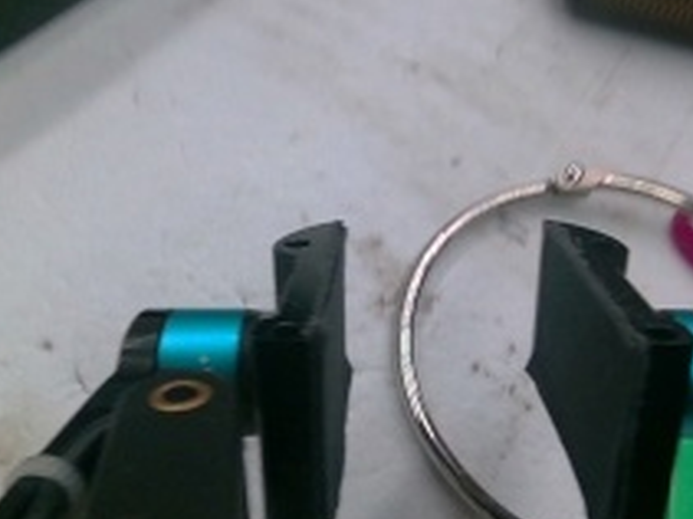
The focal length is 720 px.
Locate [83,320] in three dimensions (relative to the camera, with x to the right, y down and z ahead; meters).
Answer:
(-0.048, 0.011, 0.133)

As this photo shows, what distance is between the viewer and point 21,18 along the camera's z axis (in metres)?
0.17

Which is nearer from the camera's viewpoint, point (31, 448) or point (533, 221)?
point (31, 448)

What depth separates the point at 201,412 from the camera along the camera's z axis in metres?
0.07

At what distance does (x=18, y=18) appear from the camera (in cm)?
16.4

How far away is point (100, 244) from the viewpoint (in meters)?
0.14

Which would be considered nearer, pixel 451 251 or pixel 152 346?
pixel 152 346

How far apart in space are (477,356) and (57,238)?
8.5 cm

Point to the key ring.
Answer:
(474, 376)

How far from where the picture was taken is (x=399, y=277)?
14.6cm

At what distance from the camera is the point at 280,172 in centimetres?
15.7

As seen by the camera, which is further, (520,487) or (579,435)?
(520,487)

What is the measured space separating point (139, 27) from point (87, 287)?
73mm

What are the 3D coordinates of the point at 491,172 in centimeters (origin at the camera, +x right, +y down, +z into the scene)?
(3.4, -2.0, 16.4)

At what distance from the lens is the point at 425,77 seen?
17.9cm

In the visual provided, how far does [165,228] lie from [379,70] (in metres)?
0.07

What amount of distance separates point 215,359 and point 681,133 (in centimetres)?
14.8

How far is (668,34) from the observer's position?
19.8 centimetres
